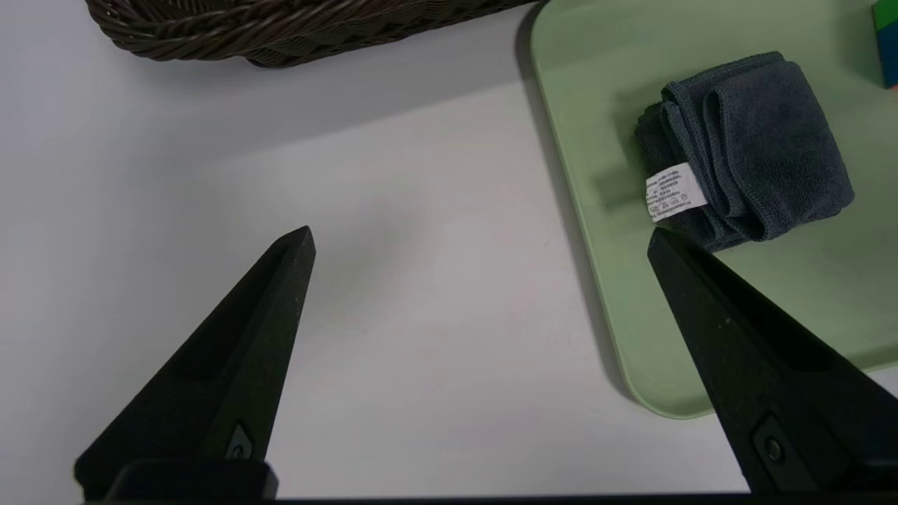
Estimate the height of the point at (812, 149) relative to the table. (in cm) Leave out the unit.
4.5
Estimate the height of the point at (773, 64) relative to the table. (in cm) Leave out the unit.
4.1
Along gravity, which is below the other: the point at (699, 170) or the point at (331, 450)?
point at (331, 450)
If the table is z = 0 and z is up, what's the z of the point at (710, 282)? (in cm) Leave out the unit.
18.5
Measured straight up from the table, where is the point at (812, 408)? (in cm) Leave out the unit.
21.2
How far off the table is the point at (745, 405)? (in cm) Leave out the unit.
19.5
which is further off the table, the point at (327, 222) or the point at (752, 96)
point at (752, 96)
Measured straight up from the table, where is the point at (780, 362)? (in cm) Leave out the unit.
20.4
